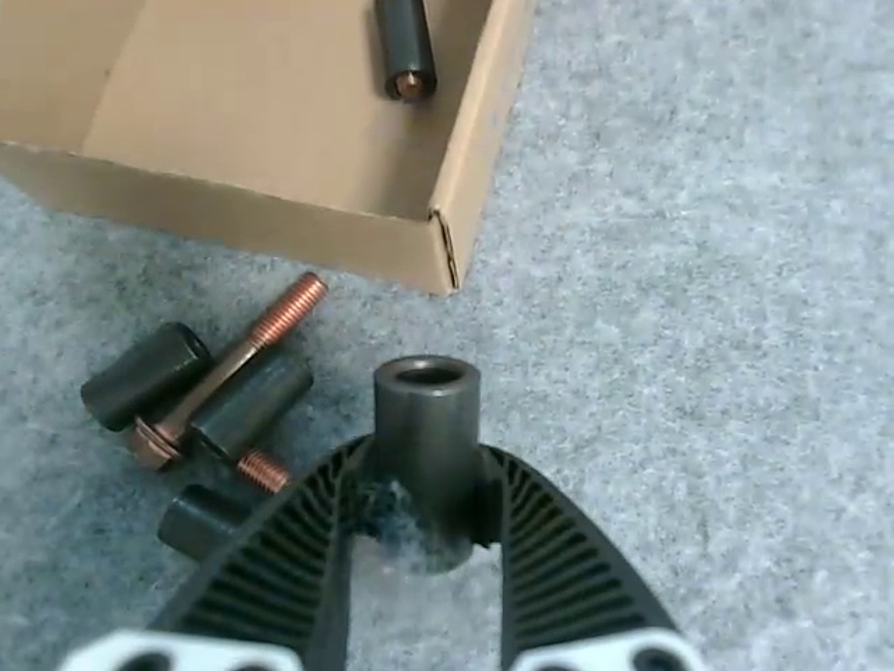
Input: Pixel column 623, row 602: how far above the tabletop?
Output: 98 mm
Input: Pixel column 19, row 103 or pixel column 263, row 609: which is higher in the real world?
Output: pixel column 263, row 609
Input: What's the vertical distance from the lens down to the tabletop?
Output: 190 mm
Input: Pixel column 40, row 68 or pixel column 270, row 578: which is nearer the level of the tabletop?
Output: pixel column 40, row 68
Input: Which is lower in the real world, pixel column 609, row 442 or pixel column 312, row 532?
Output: pixel column 609, row 442
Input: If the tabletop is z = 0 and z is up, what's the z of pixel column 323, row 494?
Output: 82 mm
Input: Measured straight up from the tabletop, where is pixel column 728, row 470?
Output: 0 mm
